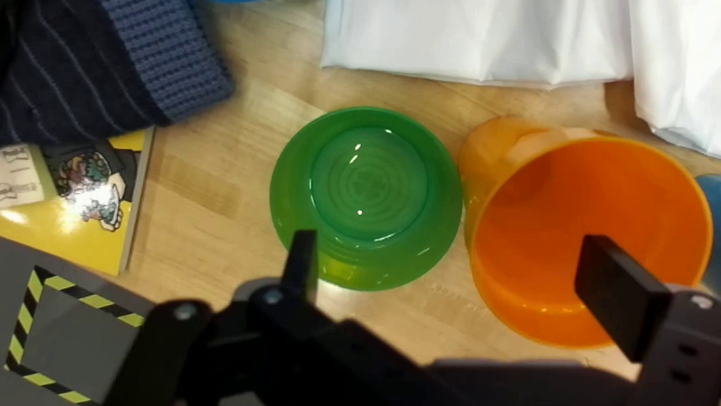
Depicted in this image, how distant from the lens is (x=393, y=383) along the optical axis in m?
0.080

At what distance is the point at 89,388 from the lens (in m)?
1.710

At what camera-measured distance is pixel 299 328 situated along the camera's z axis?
3.91 inches

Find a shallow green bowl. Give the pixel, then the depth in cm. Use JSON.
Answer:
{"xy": [368, 185], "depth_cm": 33.9}

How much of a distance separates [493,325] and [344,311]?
115 millimetres

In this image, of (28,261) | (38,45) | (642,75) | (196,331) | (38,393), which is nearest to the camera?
(196,331)

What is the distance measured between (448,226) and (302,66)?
145mm

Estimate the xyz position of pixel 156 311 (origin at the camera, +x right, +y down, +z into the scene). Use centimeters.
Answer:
(-4.5, 2.4, 10.5)

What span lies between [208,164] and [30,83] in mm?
120

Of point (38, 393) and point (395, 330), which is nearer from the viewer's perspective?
point (395, 330)

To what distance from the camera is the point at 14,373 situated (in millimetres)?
1718

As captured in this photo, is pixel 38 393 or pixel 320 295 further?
pixel 38 393

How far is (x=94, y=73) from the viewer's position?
303mm

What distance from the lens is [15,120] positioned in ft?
1.034

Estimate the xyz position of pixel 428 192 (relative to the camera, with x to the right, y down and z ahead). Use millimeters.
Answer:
(47, -7, 334)

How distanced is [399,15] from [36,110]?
24.3 centimetres

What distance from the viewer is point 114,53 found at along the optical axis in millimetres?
292

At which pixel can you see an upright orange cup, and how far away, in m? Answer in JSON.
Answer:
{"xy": [563, 212], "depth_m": 0.292}

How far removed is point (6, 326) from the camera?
1657 mm
